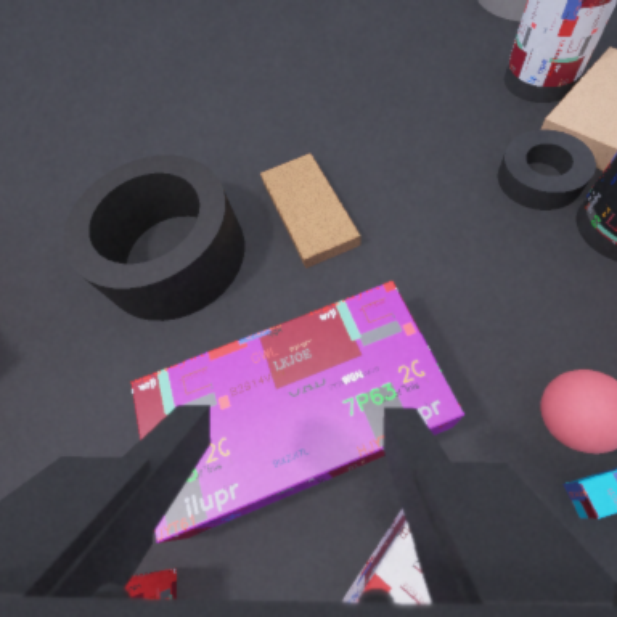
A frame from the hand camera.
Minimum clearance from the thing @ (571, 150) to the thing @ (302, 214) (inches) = 4.6
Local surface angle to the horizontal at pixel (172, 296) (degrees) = 90
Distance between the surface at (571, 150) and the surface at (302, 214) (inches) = 7.9
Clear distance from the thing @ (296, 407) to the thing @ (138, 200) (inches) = 2.0
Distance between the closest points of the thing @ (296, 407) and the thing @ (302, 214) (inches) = 2.1
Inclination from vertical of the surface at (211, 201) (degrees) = 90
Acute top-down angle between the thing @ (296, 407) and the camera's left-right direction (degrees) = 20
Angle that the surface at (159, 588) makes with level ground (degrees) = 90
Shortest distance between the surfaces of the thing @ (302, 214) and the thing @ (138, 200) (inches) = 1.2
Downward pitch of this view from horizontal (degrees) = 63
